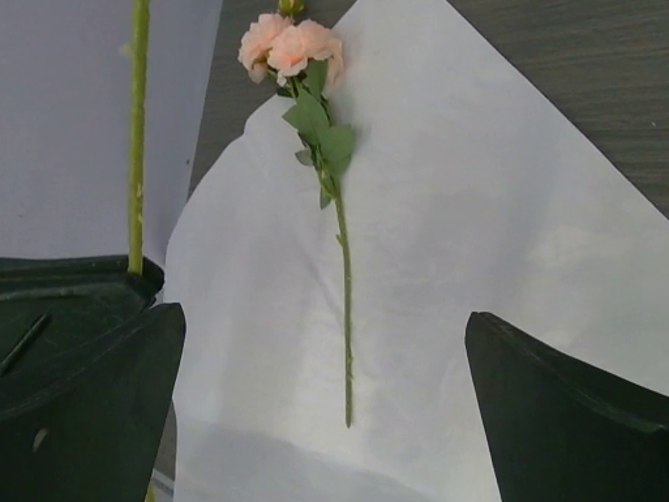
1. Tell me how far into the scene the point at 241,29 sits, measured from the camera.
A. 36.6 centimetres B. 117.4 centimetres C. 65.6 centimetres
C
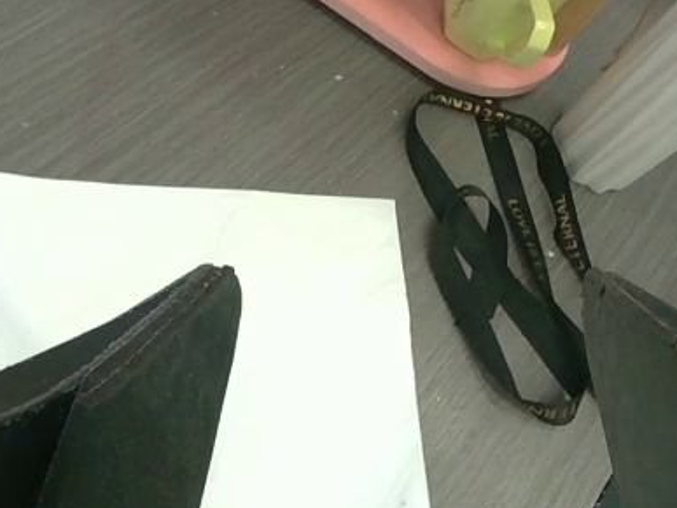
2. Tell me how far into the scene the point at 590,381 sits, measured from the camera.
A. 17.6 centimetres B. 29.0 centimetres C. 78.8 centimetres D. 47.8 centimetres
D
